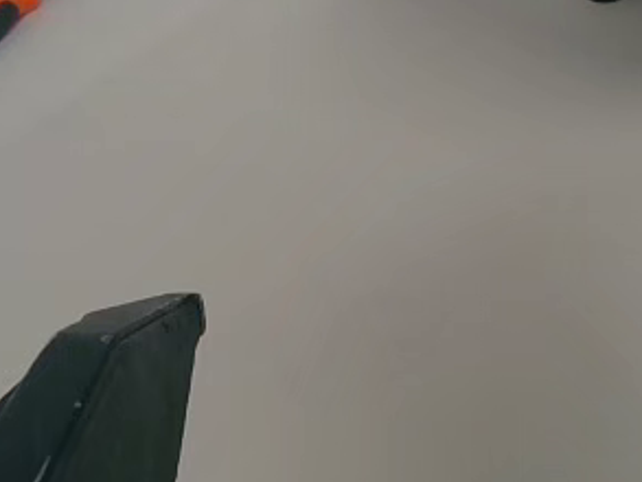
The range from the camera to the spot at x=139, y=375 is 0.081 m.
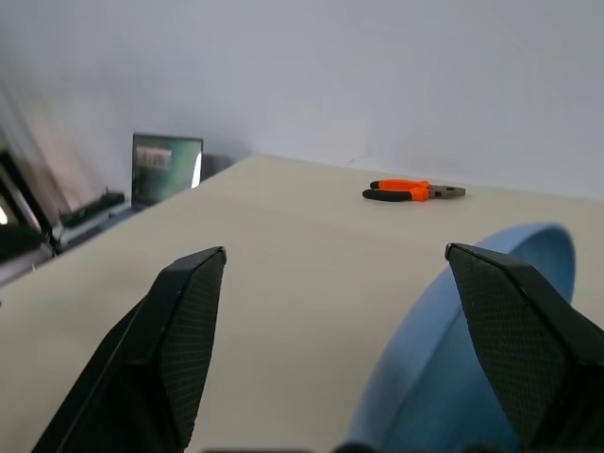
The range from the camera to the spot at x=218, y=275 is 0.098 m.
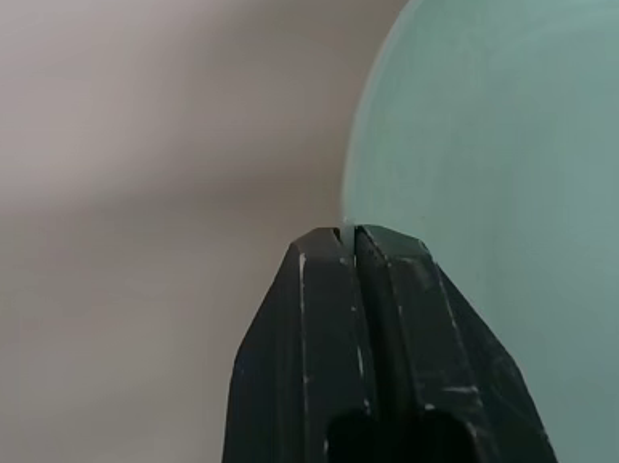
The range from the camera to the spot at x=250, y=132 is 0.153 m.
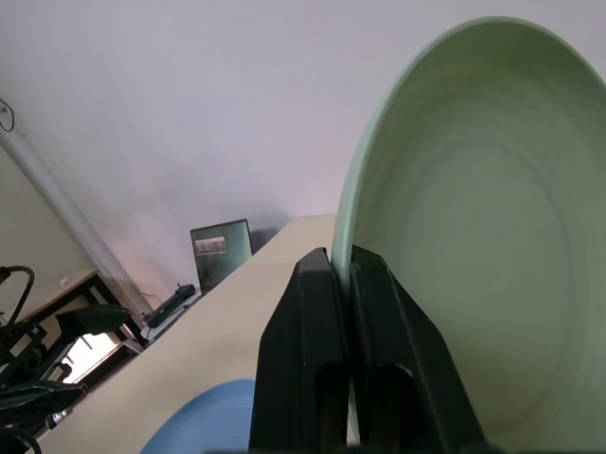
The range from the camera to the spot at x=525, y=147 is 0.154 m.
